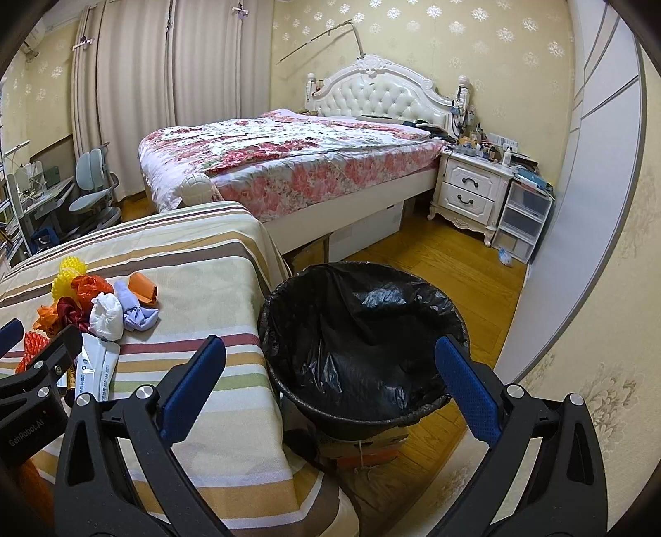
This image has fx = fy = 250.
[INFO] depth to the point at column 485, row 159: 1.45 m
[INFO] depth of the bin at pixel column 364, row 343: 0.40 m
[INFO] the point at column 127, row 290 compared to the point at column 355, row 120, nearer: the point at column 127, row 290
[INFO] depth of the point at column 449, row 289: 1.21 m
